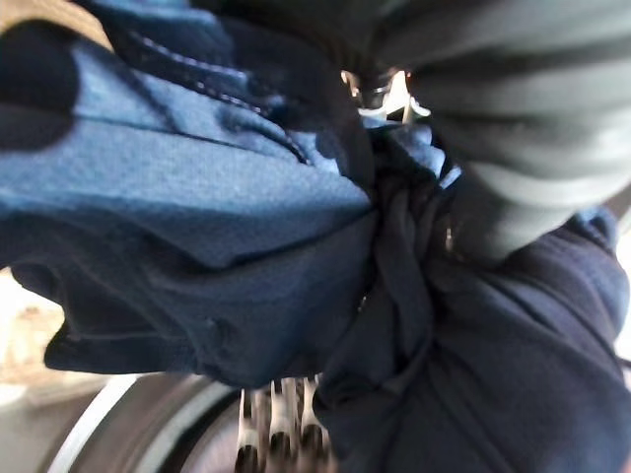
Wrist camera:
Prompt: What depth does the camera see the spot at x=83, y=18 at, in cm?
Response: Approx. 6.1 cm

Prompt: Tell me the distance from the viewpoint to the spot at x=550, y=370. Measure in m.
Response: Approx. 0.077 m

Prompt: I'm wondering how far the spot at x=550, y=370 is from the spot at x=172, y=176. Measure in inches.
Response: Approx. 4.0 in

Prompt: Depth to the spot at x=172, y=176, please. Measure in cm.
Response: Approx. 7.2 cm

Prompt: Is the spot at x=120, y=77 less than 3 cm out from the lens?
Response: No

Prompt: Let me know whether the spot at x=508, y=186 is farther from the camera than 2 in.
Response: Yes

